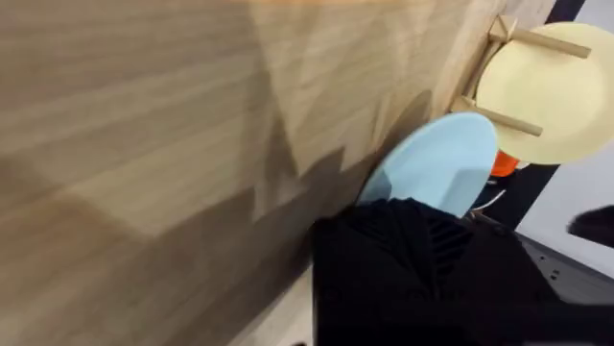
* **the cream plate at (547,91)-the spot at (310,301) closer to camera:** the spot at (310,301)
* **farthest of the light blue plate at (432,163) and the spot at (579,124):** the spot at (579,124)
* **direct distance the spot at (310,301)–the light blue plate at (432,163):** 0.112 m
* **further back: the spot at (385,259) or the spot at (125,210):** the spot at (385,259)
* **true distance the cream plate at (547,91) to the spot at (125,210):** 0.333 m
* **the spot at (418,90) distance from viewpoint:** 0.196 m
